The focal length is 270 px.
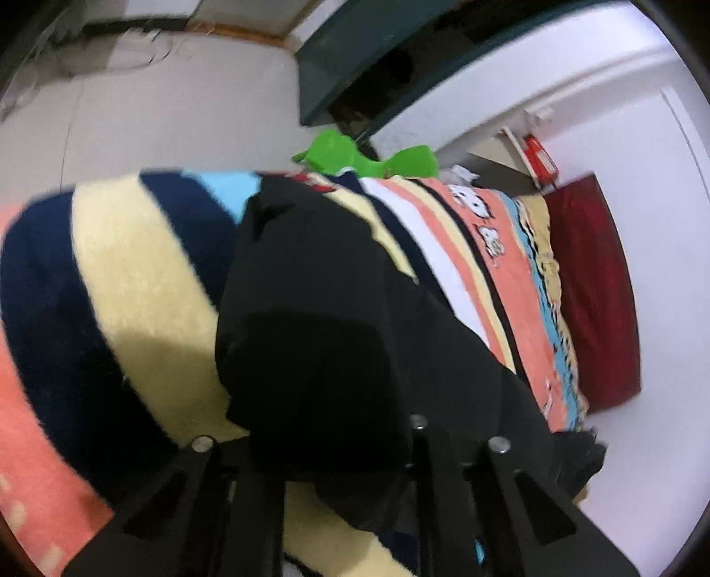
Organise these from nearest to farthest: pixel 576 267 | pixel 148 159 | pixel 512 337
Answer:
pixel 512 337 < pixel 148 159 < pixel 576 267

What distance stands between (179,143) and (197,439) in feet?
2.753

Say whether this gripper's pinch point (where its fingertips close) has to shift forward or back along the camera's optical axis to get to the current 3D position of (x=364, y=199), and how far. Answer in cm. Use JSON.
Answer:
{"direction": "forward", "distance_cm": 8.7}

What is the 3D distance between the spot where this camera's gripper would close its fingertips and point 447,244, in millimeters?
204

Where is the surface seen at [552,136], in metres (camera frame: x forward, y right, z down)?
(0.969, 1.087, -0.882)

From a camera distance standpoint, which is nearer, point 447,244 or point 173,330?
point 173,330

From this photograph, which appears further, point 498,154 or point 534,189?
point 534,189

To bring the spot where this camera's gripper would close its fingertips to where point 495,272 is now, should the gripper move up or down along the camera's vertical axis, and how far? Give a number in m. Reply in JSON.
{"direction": "up", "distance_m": 0.079}

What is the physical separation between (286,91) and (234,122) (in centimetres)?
43.1

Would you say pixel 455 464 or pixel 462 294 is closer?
pixel 455 464

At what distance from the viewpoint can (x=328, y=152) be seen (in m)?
0.659

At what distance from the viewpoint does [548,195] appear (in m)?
1.054

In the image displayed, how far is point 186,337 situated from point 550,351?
0.969 meters

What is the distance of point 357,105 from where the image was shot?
1.059 m

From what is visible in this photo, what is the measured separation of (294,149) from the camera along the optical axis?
874 millimetres

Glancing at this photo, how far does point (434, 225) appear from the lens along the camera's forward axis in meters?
0.278

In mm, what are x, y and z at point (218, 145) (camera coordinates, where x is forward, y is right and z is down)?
(667, -408, -473)

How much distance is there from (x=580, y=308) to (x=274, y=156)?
1.620 meters

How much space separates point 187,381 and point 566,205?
1575mm

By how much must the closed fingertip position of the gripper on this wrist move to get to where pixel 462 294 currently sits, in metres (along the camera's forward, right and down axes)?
(0.125, 0.110, -0.040)

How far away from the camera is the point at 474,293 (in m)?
0.277

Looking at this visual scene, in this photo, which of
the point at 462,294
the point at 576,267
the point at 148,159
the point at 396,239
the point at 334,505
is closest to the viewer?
the point at 334,505

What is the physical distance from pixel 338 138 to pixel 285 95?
54.8cm

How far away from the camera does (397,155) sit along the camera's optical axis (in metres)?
0.742

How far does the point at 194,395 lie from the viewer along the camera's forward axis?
7.6cm

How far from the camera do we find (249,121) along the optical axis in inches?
30.18

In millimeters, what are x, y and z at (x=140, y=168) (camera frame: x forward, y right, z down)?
(484, -546, -337)
